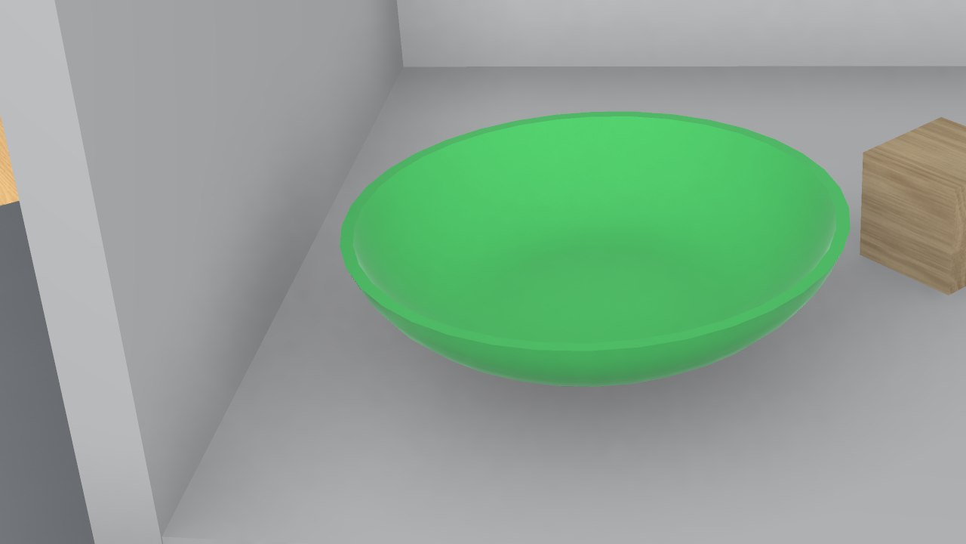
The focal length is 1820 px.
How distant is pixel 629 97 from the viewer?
1.748 ft

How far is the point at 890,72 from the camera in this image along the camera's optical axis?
0.535m

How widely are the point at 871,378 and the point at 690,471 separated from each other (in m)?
0.052

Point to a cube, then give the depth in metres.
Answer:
[918, 205], 0.420 metres

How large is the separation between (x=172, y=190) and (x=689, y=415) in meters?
0.118

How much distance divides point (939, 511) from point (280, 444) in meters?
0.137

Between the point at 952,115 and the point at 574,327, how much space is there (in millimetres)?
154

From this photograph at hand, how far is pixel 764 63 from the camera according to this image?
545 mm

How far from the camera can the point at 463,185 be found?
17.83 inches

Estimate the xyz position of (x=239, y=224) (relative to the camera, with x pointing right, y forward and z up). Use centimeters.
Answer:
(-5.5, 40.9, 1.1)

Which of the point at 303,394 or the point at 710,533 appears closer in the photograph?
the point at 710,533

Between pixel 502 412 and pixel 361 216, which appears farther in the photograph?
pixel 361 216

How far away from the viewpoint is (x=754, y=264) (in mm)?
427

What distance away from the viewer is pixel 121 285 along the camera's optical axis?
0.340 meters

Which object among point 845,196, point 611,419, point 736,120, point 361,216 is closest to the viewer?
point 611,419

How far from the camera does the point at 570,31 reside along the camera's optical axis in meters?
0.551

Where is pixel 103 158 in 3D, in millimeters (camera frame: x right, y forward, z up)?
(-69, 330, 21)

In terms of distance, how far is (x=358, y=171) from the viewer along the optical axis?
50.3 cm
